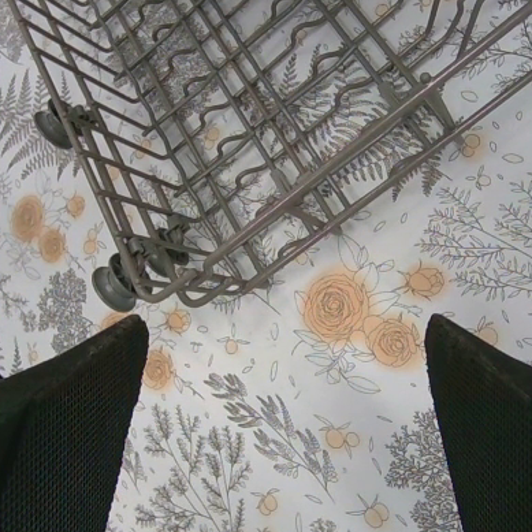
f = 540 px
How far is the fingertip position from the rack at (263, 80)? Roughly is fine. -> Approx. 26 centimetres.
